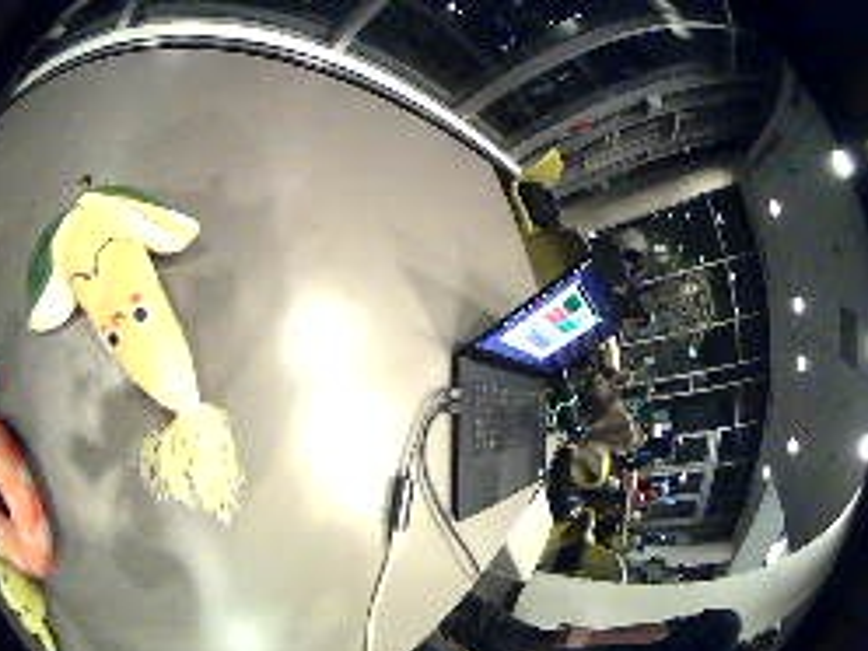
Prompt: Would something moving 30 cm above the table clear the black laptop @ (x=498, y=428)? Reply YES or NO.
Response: YES

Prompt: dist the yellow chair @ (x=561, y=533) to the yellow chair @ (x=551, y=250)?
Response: 247.3 cm

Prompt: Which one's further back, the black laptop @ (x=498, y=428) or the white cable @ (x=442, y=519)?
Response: the black laptop

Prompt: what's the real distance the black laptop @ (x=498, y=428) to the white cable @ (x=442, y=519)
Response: 18.0 cm

